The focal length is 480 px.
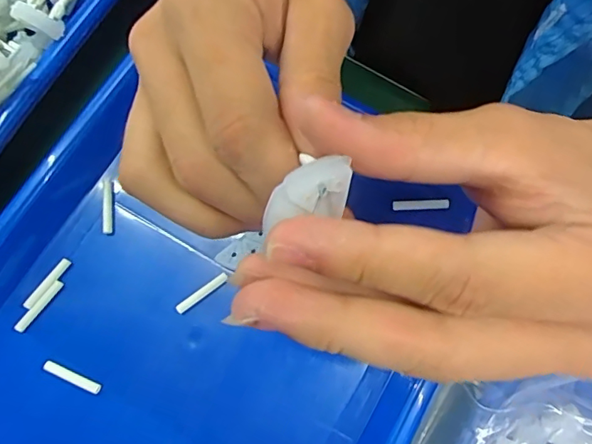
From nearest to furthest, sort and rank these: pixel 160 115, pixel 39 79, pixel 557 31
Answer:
pixel 160 115 < pixel 557 31 < pixel 39 79

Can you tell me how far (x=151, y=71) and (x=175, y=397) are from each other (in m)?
0.183

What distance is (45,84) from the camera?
29.4cm

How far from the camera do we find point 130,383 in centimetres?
26.9

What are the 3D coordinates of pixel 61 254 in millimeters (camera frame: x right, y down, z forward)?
(-139, 20, 292)

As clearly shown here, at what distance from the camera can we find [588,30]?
0.565 feet

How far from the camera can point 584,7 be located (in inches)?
6.58

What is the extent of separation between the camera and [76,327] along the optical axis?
280 mm

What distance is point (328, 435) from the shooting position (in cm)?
25.8

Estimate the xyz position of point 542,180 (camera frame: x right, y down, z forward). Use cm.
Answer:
(6.9, -1.2, 13.0)

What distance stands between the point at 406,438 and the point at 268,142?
174 millimetres

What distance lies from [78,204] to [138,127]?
16.1cm

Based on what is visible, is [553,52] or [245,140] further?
[553,52]

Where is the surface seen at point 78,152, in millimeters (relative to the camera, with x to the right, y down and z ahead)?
(-127, -41, 288)

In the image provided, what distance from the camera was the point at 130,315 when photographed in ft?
0.927

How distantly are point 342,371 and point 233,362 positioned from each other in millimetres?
62

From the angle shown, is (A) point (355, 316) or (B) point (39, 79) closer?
(A) point (355, 316)

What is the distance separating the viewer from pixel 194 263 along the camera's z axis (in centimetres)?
28.6

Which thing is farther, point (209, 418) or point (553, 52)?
point (209, 418)

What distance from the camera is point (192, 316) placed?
277mm

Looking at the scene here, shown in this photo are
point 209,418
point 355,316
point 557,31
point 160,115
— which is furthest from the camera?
point 209,418

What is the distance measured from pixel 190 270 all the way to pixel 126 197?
0.202 ft

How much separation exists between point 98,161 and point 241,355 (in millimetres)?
146
